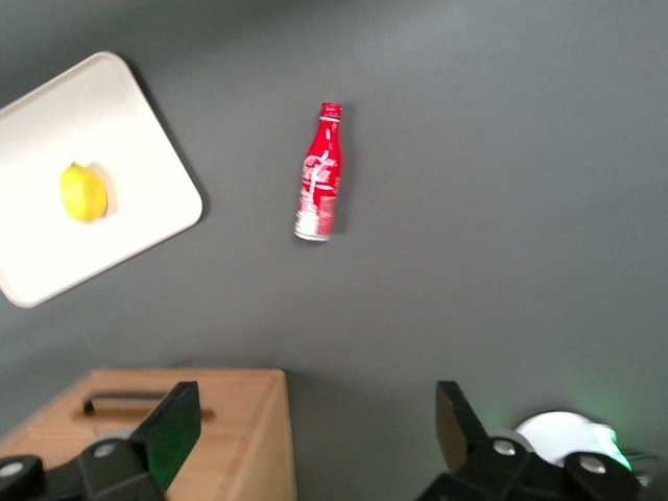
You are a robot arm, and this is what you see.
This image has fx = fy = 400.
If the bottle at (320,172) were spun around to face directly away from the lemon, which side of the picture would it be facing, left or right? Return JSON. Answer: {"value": "right"}
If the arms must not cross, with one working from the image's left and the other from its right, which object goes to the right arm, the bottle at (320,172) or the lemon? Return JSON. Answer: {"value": "the bottle"}
